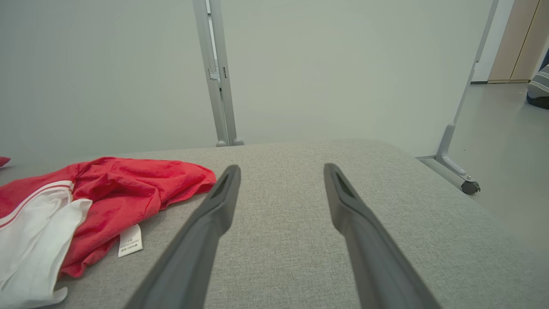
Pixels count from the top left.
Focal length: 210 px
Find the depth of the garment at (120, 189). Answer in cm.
28.0
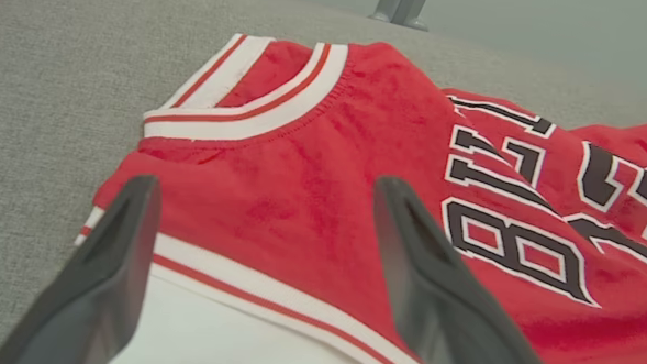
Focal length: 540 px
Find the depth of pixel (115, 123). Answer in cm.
23.9
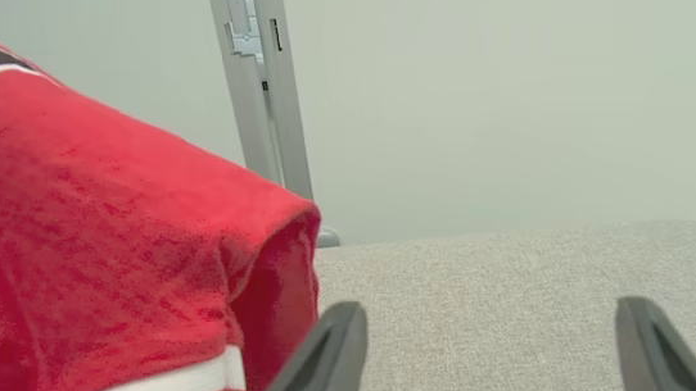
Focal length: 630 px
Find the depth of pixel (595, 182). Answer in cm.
77.9
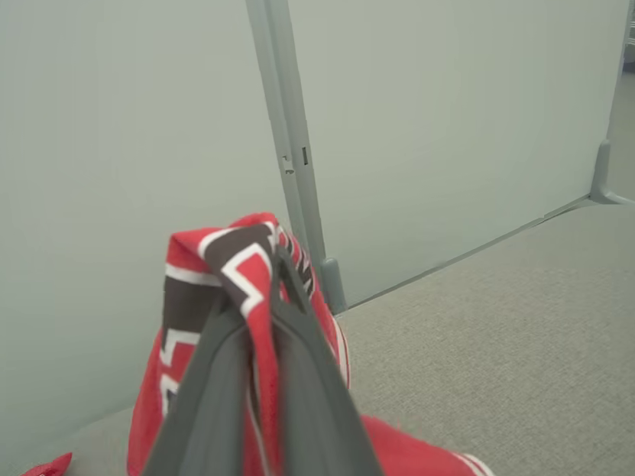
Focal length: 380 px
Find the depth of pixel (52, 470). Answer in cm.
29.6
